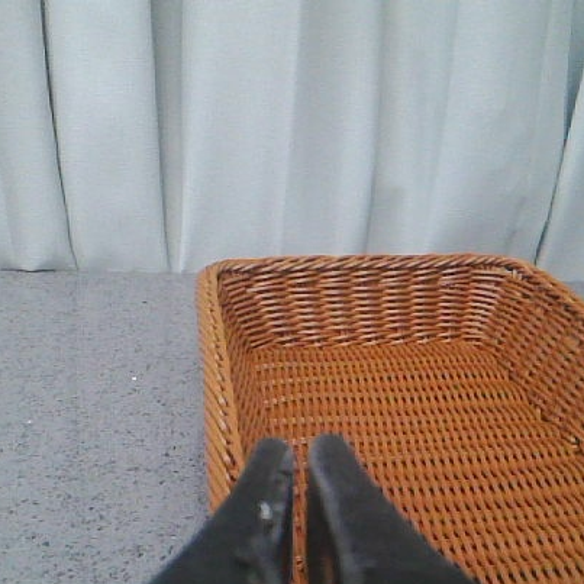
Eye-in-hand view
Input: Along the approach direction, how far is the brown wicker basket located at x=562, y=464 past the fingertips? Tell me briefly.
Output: Something like 23.5 centimetres.
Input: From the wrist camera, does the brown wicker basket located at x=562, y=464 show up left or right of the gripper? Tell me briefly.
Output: Right, I think.
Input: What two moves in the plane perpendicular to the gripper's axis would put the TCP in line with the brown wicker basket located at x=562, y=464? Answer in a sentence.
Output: The gripper should go 14.6 centimetres to the right and 13.7 centimetres down.
